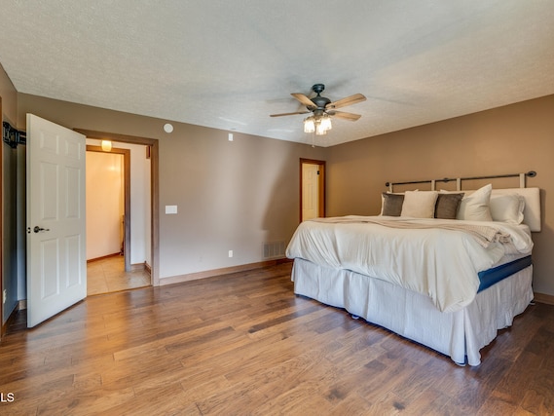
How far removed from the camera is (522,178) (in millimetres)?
3271

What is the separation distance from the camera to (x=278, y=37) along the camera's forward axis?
1.96m

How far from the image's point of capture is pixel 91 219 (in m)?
5.34

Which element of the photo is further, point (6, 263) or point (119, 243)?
point (119, 243)

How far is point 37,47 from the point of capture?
209cm

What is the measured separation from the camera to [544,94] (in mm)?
3055

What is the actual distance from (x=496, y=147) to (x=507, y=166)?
285mm

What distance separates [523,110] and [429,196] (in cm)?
148

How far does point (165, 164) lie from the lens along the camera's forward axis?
3.81 meters

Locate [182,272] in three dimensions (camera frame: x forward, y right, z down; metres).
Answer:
(3.97, -1.44, 0.98)

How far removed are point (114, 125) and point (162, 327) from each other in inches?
104

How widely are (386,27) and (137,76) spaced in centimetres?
226

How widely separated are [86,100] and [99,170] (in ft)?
9.15

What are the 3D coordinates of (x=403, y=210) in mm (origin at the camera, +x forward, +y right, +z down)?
(3690, 1767, 42)

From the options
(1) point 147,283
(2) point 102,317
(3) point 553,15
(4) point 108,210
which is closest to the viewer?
(3) point 553,15

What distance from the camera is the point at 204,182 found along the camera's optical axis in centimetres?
418

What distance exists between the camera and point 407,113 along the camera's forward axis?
3663 mm

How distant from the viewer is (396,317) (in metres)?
2.33

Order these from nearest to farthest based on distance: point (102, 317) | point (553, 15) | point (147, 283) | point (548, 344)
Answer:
point (553, 15)
point (548, 344)
point (102, 317)
point (147, 283)

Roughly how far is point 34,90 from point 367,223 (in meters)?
3.87

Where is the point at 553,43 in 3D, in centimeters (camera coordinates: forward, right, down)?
(207, 216, -128)

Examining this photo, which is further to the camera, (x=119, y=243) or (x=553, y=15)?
(x=119, y=243)

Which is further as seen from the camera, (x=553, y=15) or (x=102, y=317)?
(x=102, y=317)
